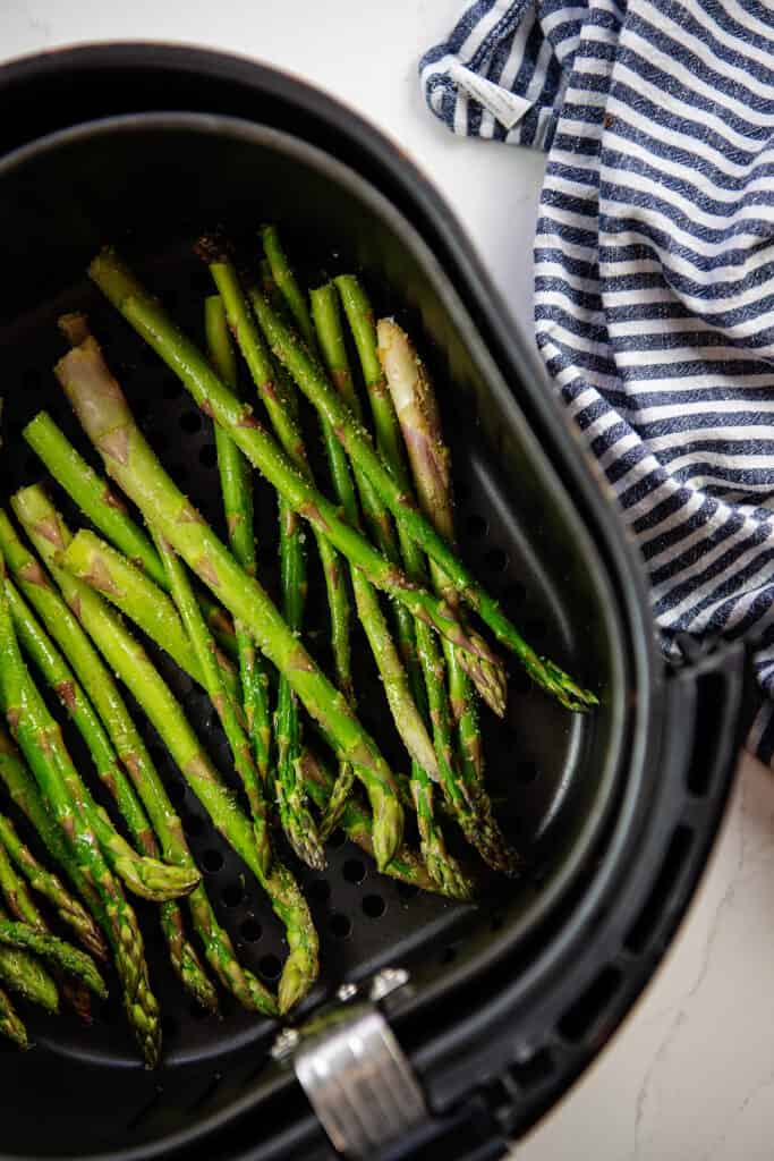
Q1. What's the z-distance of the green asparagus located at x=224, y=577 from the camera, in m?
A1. 0.429 m

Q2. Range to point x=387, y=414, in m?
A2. 0.438 m

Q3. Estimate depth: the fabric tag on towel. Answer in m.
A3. 0.449 m

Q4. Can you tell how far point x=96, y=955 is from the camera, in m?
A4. 0.436 m

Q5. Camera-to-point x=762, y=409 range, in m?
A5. 0.445 m

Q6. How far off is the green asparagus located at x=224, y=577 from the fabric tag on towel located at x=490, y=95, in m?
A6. 0.151 m

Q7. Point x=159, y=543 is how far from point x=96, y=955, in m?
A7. 0.111 m

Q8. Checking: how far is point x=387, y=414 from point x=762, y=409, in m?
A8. 0.102 m

